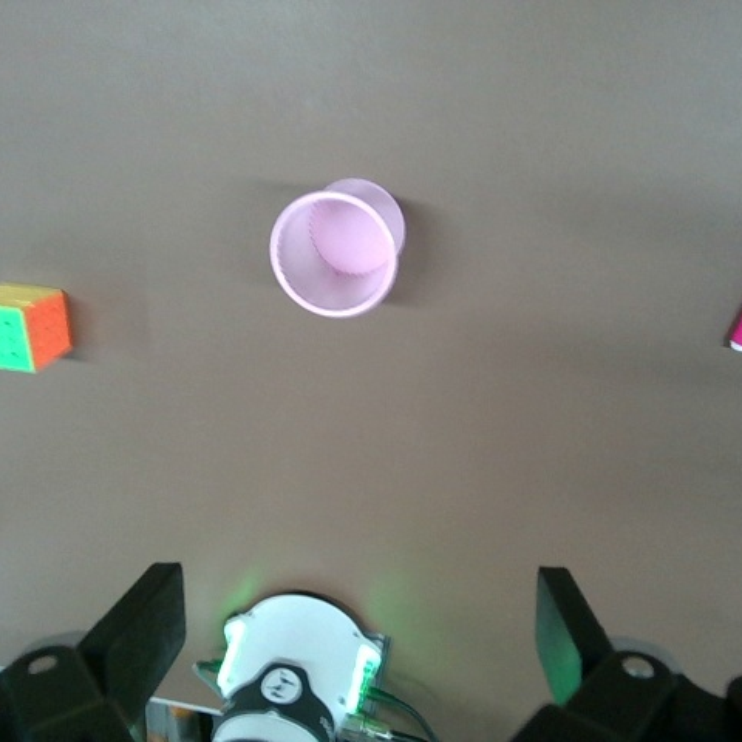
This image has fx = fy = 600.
Along the approach direction, how far must the gripper still advance to reach the cup? Report lengths in cm. 36.1cm
How far left/right must the TCP travel to sit in line with the cup? Report lengths in cm. left 4.2cm
I want to point straight at the cup. In my camera view, up or down? up
